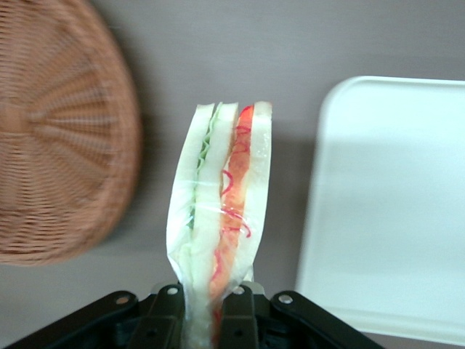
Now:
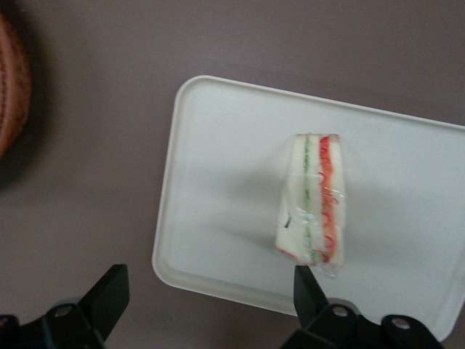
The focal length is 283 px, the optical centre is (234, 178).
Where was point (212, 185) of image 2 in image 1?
[366, 206]
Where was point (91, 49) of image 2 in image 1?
[203, 60]
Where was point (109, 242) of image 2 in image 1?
hidden
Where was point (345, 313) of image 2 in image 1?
on the gripper
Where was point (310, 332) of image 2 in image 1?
on the gripper
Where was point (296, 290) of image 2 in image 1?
on the gripper
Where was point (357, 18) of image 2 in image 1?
out of view
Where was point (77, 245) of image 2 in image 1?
hidden
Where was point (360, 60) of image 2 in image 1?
out of view
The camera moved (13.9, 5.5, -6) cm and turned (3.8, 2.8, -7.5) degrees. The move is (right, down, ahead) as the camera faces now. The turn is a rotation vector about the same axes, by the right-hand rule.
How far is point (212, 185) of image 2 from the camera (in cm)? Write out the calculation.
Match in image 1: (366, 206)
Lens distortion: small
With the camera's turn undone = (366, 206) rotated by (-3.8, -2.8, 7.5) degrees = (345, 240)
Shift in x = 345 - 212 = 133 px
Pixels from centre = 345 - 234 = 111 px
Depth = (focal length * move right - pixels from centre * move ahead) / shift = (283 * 13.9 - 111 * (-6)) / 133 = (3933.7 - (-666)) / 133 = 4599.7 / 133 = 34.6 cm
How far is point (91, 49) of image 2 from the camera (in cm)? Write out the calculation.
Match in image 1: (203, 60)
Lens distortion: small
With the camera's turn undone = (203, 60) rotated by (-3.8, -2.8, 7.5) degrees = (204, 77)
Shift in x = 204 - 91 = 113 px
Pixels from centre = 204 - 234 = -30 px
Depth = (focal length * move right - pixels from centre * move ahead) / shift = (283 * 13.9 - (-30) * (-6)) / 113 = (3933.7 - 180) / 113 = 3753.7 / 113 = 33.2 cm
